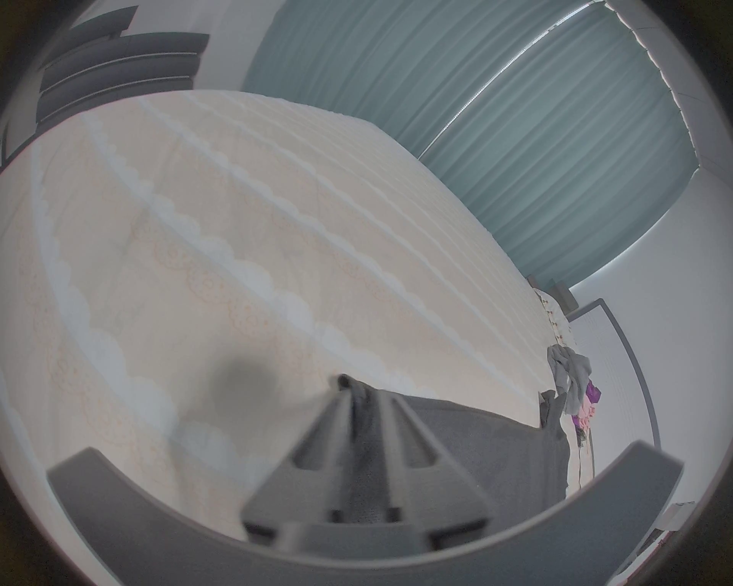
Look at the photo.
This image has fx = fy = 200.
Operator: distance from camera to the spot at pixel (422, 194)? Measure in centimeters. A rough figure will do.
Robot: 45 centimeters
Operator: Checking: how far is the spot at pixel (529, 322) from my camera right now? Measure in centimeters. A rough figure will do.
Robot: 49 centimeters
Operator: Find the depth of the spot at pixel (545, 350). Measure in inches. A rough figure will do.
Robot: 19 inches
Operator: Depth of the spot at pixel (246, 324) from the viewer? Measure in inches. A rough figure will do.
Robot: 4 inches
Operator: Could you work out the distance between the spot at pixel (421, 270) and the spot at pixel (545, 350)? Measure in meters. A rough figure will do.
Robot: 0.63 meters
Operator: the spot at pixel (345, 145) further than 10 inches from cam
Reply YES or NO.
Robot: YES
